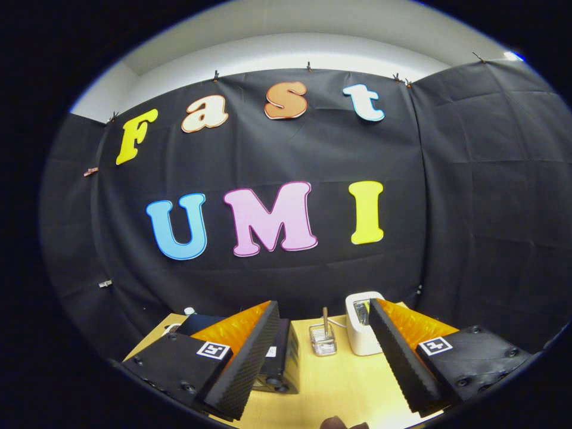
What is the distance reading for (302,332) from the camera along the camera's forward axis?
0.587m

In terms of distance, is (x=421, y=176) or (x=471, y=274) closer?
(x=471, y=274)

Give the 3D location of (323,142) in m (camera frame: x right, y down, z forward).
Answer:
(0.155, -0.372, 0.805)

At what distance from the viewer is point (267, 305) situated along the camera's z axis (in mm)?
132

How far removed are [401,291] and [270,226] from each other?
80.0 centimetres

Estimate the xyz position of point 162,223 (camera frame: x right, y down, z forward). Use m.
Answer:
(-0.614, 0.039, 0.818)

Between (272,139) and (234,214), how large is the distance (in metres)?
0.402

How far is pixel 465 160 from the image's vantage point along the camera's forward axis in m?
0.546

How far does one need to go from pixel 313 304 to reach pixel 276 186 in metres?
0.641

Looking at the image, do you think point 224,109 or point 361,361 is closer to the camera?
point 361,361

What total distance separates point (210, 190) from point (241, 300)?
1.921ft

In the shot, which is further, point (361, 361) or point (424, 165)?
point (424, 165)

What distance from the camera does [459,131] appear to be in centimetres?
54.4

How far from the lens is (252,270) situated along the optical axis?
825 mm

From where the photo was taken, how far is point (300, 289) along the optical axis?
82.7 cm

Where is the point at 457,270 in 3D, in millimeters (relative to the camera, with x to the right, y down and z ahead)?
(772, 295, 604)

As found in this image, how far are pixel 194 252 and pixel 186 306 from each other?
361mm

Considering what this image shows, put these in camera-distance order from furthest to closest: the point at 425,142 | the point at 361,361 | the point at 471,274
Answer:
the point at 425,142, the point at 471,274, the point at 361,361

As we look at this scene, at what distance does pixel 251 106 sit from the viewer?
788 millimetres

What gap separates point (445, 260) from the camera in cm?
68.4

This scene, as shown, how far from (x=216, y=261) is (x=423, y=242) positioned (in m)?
1.035

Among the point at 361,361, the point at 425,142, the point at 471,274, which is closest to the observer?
the point at 361,361

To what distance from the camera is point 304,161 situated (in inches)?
31.75
